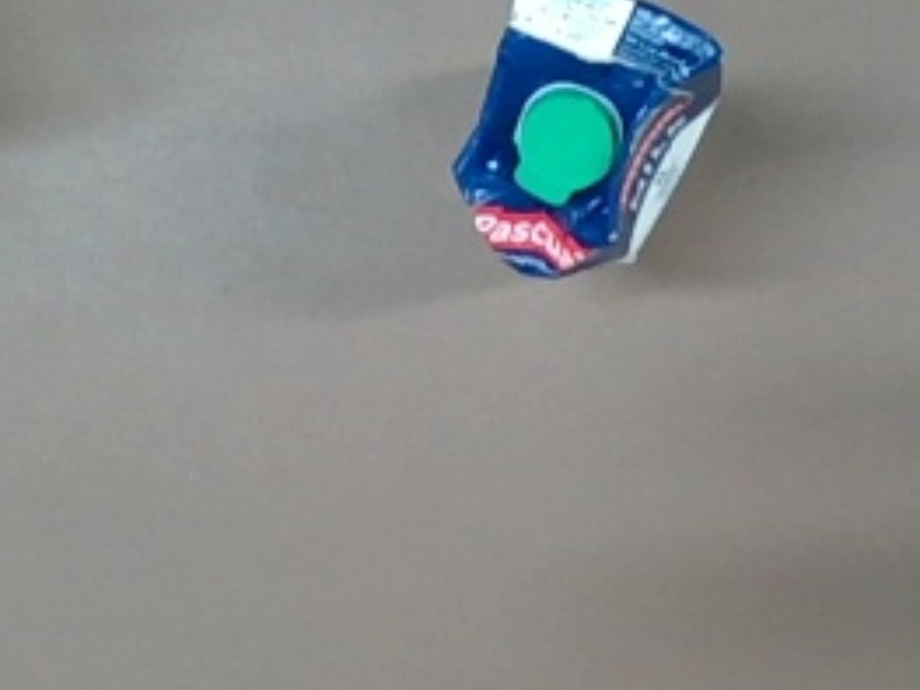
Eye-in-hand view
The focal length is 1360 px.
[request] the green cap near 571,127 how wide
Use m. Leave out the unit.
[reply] 0.033
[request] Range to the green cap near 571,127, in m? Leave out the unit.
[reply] 0.430
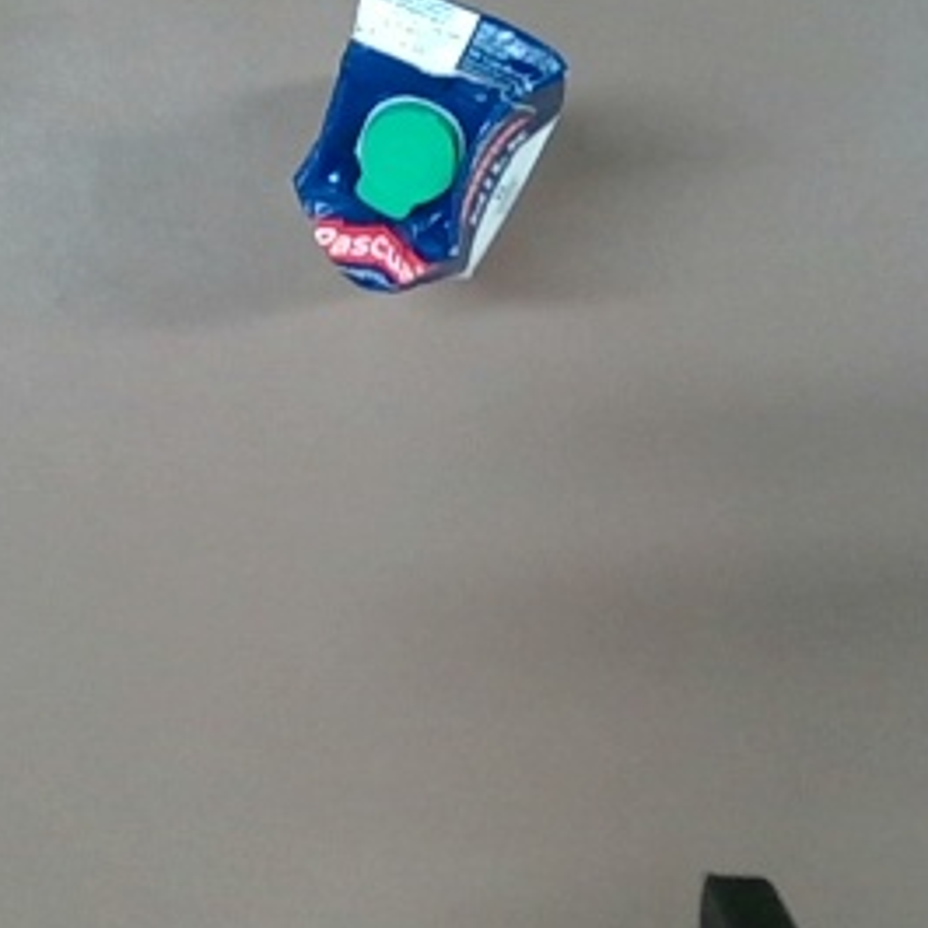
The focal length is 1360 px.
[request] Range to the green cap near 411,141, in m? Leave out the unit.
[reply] 0.428
